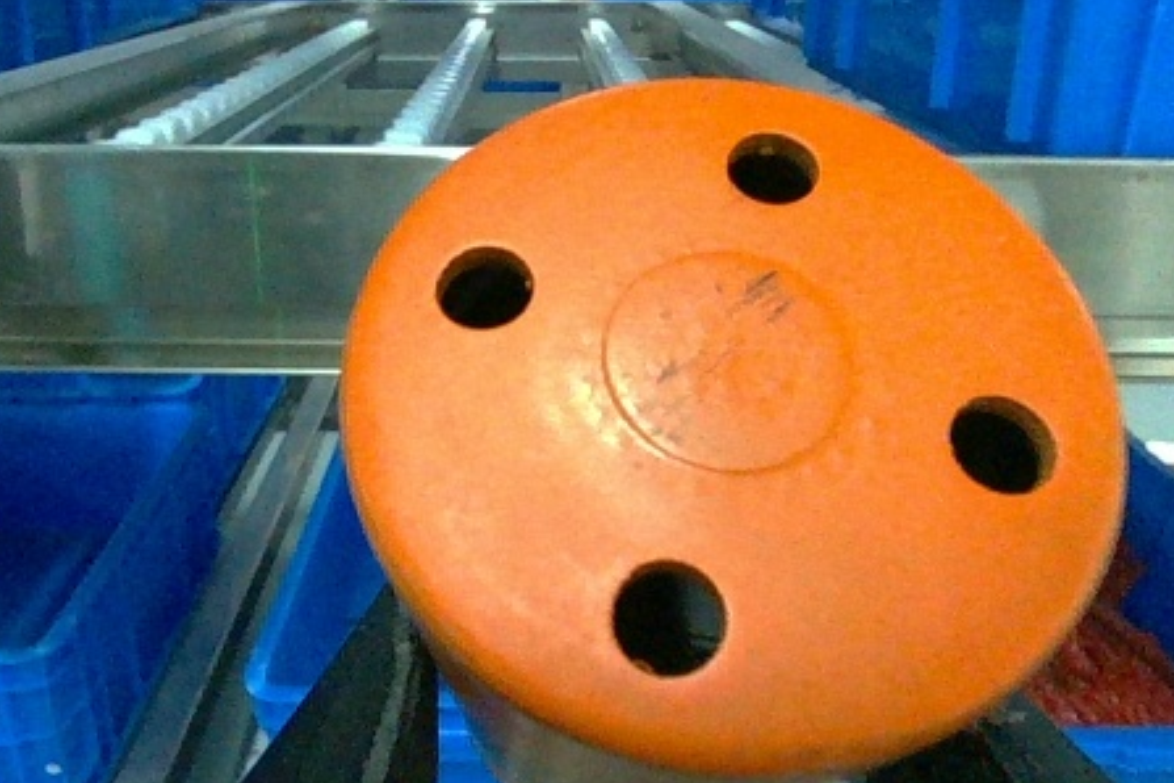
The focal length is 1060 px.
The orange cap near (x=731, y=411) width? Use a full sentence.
The orange cap near (x=731, y=411) is approximately 48mm in width.

